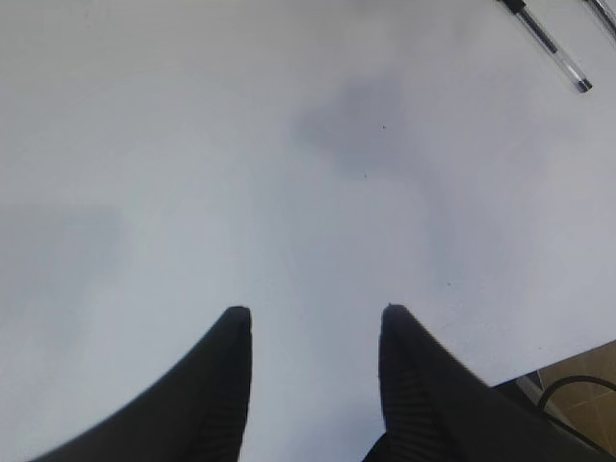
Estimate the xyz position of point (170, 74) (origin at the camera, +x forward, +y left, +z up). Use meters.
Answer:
(0.341, 0.099, 0.101)

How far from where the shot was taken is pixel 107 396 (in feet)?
1.033

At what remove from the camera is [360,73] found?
358mm

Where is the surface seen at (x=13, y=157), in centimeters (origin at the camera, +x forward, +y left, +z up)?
(32.3, 19.9, 4.0)

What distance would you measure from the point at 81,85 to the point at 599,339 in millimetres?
420

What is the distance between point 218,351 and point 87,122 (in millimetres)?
288

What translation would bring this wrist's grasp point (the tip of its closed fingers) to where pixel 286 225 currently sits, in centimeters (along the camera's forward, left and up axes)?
(21.9, 1.9, 2.5)

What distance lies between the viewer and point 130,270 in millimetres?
324

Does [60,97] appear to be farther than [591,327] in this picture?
No

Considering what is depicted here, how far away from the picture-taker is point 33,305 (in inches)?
12.40

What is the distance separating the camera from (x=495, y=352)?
1.145 ft

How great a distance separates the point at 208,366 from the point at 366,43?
1.054 feet

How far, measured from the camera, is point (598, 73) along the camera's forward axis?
381 millimetres

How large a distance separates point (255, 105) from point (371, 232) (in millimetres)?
126

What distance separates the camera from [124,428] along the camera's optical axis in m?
0.069

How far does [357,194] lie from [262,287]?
9.6cm

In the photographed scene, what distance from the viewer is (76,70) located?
1.094 feet

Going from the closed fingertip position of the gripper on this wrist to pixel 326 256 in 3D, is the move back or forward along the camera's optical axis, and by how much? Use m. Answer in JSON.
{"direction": "forward", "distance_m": 0.221}

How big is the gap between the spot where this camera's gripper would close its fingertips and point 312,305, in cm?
21.8

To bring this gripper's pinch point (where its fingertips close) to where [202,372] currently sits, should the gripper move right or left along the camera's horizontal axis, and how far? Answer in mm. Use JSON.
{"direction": "left", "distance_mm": 21}

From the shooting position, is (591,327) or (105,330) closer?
(105,330)

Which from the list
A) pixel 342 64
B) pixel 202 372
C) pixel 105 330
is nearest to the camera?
pixel 202 372

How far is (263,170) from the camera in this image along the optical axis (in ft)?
1.121

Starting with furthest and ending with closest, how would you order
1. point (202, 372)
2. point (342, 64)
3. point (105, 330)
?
1. point (342, 64)
2. point (105, 330)
3. point (202, 372)

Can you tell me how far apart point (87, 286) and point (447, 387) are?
295mm

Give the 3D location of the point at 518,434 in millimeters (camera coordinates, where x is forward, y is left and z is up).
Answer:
(67, -29, -31)

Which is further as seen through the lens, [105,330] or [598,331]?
[598,331]
